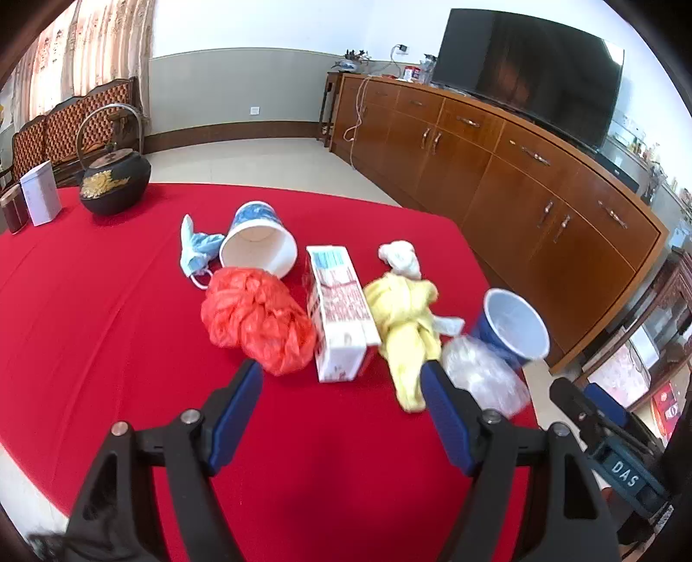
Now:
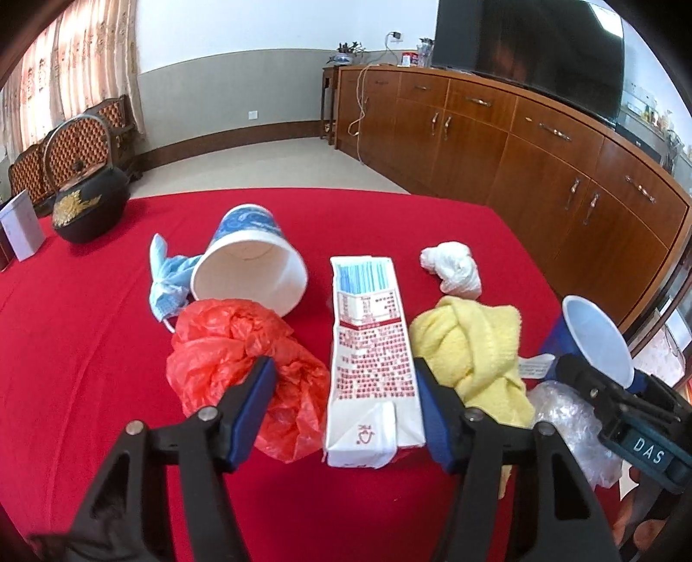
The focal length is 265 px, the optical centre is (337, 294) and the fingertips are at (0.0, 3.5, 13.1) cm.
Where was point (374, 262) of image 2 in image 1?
[335, 250]
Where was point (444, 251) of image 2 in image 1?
[394, 247]
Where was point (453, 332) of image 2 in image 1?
[385, 292]
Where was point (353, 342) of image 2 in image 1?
[329, 294]
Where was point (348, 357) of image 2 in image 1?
[328, 302]
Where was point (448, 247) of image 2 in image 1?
[398, 244]
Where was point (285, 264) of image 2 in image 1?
[281, 246]
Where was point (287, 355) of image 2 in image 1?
[282, 303]
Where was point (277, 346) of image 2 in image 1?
[276, 296]
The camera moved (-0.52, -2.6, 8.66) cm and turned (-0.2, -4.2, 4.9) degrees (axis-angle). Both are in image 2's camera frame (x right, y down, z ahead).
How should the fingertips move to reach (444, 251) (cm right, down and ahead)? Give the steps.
Same point in image 1: (394, 247)
Lens distortion: too large to triangulate
Depth ≈ 20.2 cm
Right of the camera ≈ 8.7 cm
Down from the camera ≈ -3.5 cm
From the fingertips = (right, down, depth) - fingertips = (8.7, -3.5, 20.2) - (0.0, 3.5, 13.1) = (8.7, -7.0, 7.1) cm
Between the fingers? no
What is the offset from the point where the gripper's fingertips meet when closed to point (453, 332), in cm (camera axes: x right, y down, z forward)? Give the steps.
Same point in image 1: (385, 292)
Lens distortion: too large to triangulate
Depth ≈ 12.5 cm
Right of the camera ≈ 5.9 cm
Down from the camera ≈ 1.9 cm
From the fingertips = (right, down, depth) - fingertips = (5.9, 1.9, 12.5) - (0.0, 3.5, 13.1) = (5.9, -1.6, -0.6) cm
Between the fingers? no
